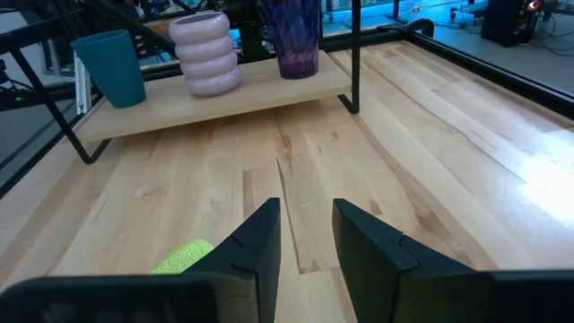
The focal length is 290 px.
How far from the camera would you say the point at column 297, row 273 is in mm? 236
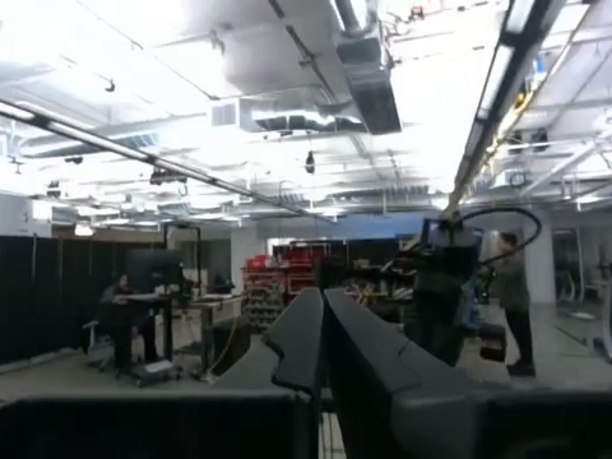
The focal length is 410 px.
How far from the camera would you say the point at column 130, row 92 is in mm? 3965
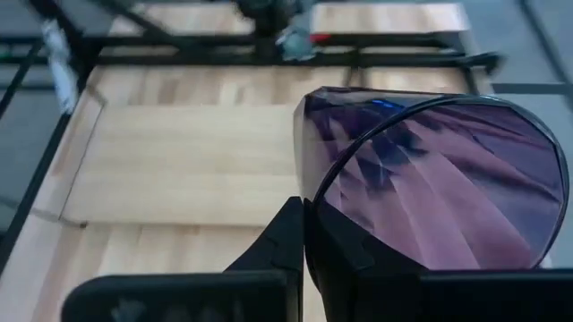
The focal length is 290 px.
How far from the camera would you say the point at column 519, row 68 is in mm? 1616
